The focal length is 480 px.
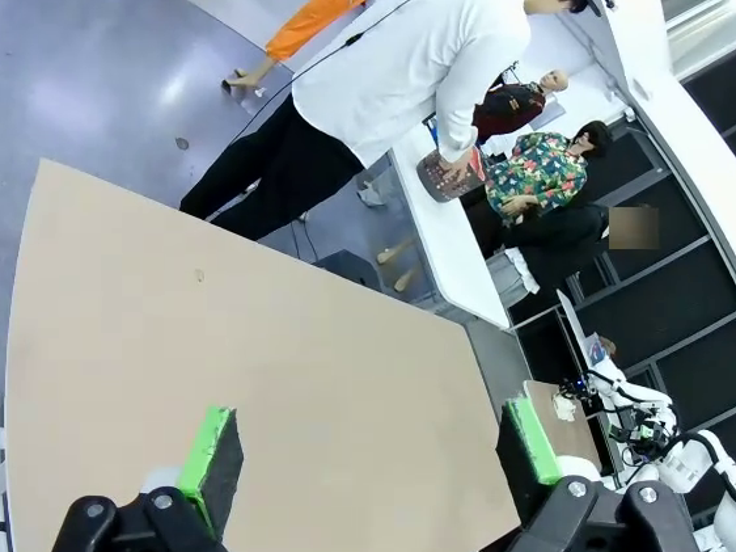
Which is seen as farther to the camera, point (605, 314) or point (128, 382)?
point (605, 314)

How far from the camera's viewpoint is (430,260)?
1.444 meters

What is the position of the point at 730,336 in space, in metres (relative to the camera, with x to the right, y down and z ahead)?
(3.141, 0.511, 3.253)

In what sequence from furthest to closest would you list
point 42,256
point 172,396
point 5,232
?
point 5,232 > point 172,396 > point 42,256

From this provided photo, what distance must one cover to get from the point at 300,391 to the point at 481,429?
62.8 centimetres

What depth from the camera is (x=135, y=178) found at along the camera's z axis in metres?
1.760

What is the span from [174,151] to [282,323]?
164.0cm

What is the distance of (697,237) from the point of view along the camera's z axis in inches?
139.56

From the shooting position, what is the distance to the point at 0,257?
113.3cm

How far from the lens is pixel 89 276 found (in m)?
0.484

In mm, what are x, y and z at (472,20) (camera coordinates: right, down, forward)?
(239, -592, 974)

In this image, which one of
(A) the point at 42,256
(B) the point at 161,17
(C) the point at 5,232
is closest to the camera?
(A) the point at 42,256

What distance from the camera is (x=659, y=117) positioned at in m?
3.680

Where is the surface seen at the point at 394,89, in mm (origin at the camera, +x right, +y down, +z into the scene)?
(66, -461, 1117)

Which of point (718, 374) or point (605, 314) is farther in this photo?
point (605, 314)

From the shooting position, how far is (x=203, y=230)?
0.680m

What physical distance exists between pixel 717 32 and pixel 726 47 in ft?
0.619

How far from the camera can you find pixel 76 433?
0.389 meters

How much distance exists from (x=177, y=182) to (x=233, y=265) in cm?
146.9

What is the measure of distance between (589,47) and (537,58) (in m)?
0.548

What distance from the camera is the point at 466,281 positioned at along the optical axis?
162.4 centimetres

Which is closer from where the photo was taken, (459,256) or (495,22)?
(495,22)

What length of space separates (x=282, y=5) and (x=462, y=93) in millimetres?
4024
